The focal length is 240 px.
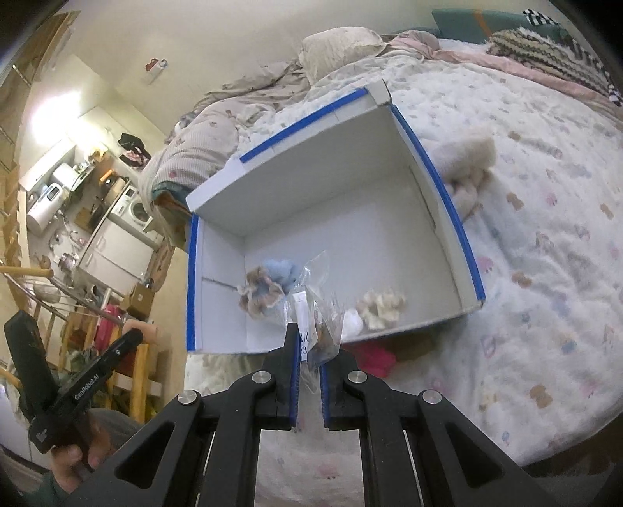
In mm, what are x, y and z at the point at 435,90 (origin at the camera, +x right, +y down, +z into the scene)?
(360, -512, 467)

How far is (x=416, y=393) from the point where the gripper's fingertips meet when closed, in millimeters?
171

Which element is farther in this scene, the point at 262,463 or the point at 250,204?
the point at 250,204

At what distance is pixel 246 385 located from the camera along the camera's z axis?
73 mm

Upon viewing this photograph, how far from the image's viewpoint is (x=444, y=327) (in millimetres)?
233

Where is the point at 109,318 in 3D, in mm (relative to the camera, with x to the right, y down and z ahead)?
(-1299, 313, 1127)

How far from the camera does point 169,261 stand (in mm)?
2122

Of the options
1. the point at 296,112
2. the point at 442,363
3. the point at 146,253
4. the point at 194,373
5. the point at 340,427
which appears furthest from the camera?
the point at 146,253

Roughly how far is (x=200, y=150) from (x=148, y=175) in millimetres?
330

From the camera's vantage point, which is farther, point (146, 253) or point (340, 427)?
point (146, 253)

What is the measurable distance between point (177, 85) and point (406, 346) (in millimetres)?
1977

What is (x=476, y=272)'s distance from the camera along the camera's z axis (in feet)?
0.466

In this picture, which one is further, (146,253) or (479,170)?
(146,253)

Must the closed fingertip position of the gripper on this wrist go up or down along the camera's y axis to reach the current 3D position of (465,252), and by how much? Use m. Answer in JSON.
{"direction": "up", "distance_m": 0.050}

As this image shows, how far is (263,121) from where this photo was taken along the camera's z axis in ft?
3.152

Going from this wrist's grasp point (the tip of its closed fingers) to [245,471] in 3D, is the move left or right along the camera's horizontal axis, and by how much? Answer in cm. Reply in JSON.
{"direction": "left", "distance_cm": 1.6}

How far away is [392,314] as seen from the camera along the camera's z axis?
0.252 meters

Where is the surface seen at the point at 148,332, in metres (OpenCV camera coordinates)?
(-0.175, 0.067, 0.211)

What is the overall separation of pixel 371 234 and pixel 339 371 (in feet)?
0.855

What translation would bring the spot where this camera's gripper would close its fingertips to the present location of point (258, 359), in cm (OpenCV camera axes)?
(-8.0, 10.1, 21.9)

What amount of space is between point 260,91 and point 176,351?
1.744 m

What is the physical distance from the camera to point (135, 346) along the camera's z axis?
194 mm

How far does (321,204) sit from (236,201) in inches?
5.36

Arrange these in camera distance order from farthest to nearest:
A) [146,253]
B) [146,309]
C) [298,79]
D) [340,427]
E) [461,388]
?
[146,253] → [146,309] → [298,79] → [461,388] → [340,427]

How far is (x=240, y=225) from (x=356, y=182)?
0.214 metres

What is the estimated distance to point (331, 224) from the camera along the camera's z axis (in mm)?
355

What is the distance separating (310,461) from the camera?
0.223 meters
